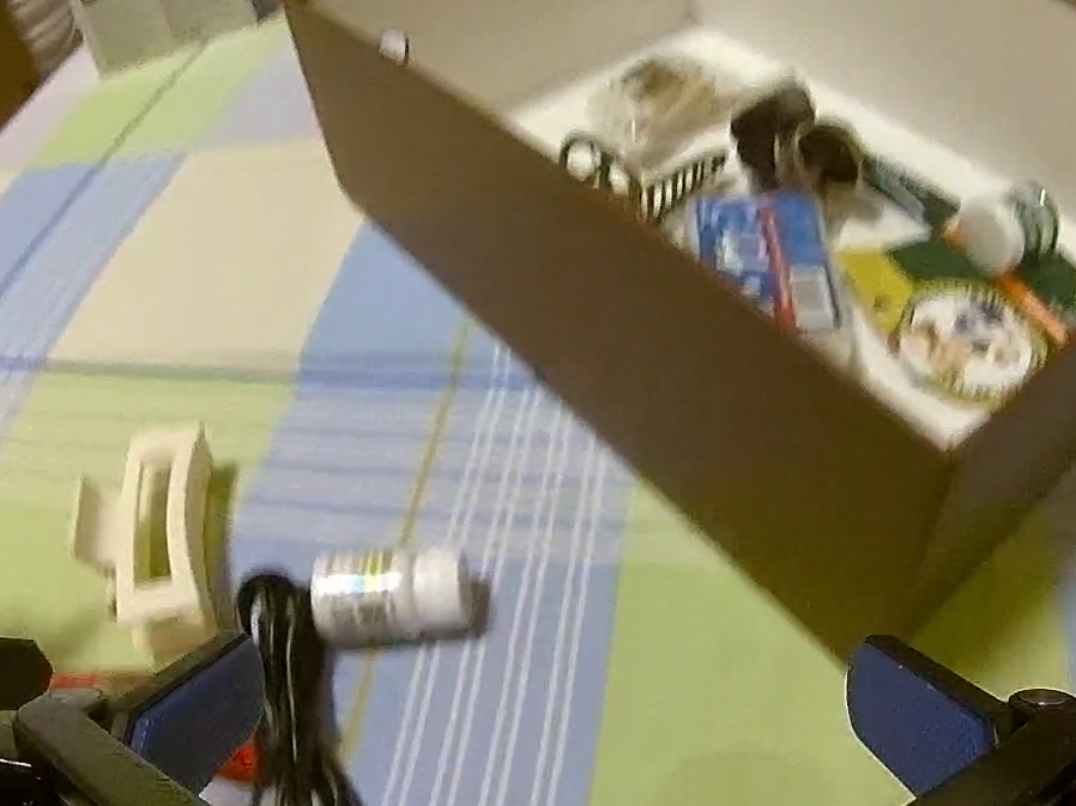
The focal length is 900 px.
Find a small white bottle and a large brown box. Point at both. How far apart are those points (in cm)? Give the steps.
Small white bottle: at (368, 595), depth ≈ 26.7 cm
Large brown box: at (987, 66), depth ≈ 35.3 cm
Difference across the image ≈ 33.6 cm
Depth difference = 35.3 - 26.7 = 8.6 cm
Straight-line distance = √(difference across the image² + depth difference²) = √(33.6² + 8.6²) = 34.7 cm
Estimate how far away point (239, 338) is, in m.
0.389
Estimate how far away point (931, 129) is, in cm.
40.7
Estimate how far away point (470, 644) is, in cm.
28.1
